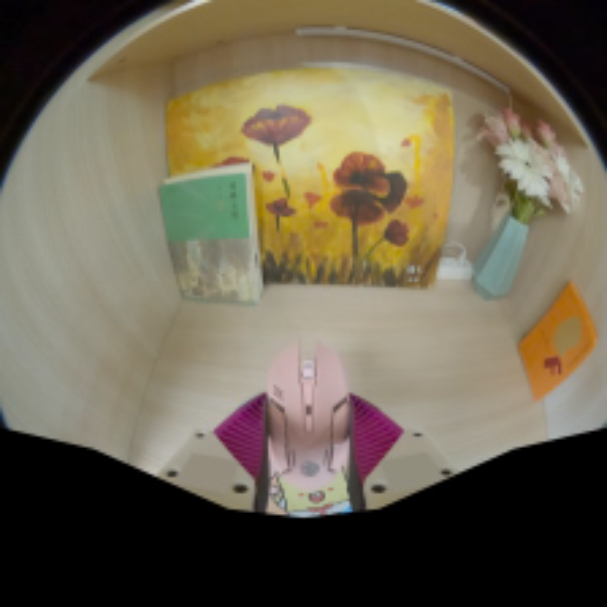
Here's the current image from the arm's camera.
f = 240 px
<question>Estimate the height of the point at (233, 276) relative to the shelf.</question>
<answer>Its height is 5.7 centimeters.</answer>
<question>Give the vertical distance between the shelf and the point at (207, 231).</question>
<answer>Its height is 14.1 centimeters.</answer>
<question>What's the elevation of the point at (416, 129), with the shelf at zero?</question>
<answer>Its height is 30.0 centimeters.</answer>
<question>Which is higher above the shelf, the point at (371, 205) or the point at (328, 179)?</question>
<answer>The point at (328, 179) is higher.</answer>
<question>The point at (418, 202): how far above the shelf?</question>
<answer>Its height is 17.5 centimeters.</answer>
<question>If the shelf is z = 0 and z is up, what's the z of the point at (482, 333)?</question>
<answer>Its height is 0.0 centimeters.</answer>
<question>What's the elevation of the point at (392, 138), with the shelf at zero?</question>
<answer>Its height is 27.6 centimeters.</answer>
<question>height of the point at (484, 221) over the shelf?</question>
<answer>Its height is 12.6 centimeters.</answer>
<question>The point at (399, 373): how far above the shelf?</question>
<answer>It's 0.0 centimeters up.</answer>
